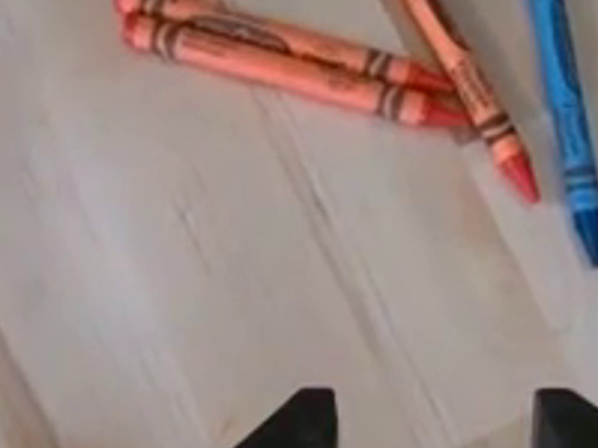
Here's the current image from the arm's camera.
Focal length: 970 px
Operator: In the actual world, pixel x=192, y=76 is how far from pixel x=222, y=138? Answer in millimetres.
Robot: About 20 millimetres apart.
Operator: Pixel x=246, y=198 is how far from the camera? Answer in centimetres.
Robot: Close to 25.1 centimetres.
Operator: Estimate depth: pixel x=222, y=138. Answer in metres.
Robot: Looks like 0.255 metres.
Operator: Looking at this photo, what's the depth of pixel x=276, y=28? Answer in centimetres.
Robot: It's about 25.9 centimetres away.
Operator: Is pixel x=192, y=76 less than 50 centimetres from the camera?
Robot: yes
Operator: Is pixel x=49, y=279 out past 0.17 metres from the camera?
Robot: yes
